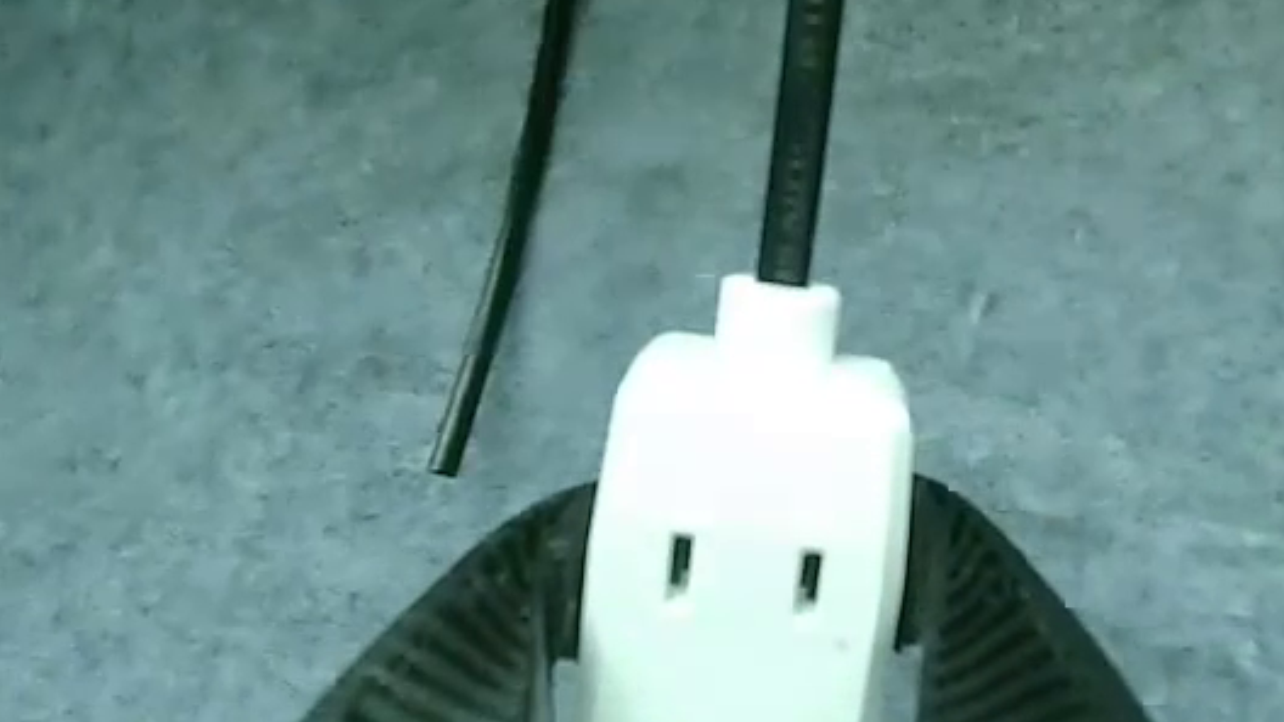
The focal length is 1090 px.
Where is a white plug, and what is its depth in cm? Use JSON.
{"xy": [750, 516], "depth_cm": 11.5}
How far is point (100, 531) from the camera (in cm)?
25.9
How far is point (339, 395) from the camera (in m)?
0.242
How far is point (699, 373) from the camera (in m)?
0.119
